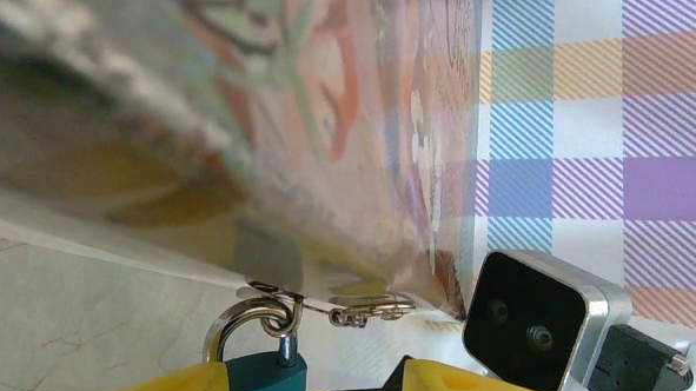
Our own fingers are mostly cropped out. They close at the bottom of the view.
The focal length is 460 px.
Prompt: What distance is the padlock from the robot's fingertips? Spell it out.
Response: One centimetre

